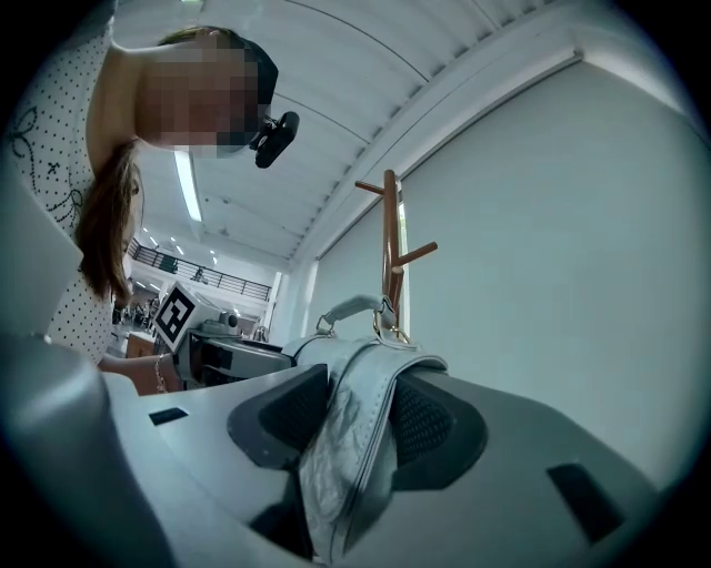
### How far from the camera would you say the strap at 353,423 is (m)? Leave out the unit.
0.082

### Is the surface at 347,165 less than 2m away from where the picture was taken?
yes

